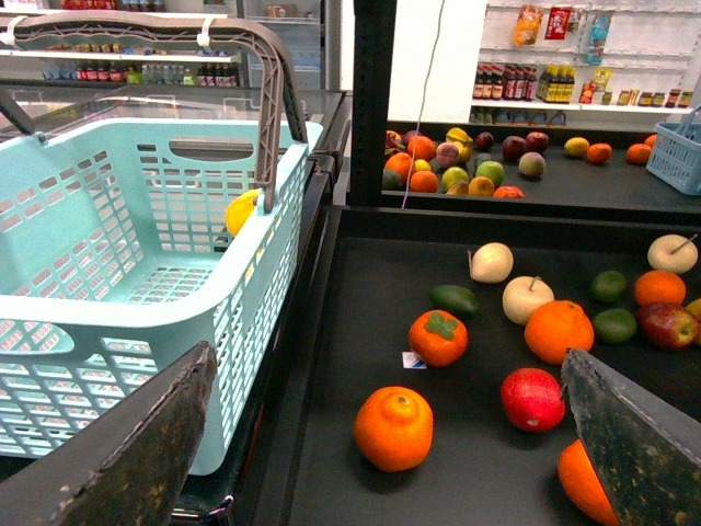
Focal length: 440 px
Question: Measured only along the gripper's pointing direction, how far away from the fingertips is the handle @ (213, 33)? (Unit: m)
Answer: 0.26 meters

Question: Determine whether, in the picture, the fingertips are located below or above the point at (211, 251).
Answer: below

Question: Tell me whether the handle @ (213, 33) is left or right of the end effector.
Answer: left

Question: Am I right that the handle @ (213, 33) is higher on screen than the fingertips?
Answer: yes

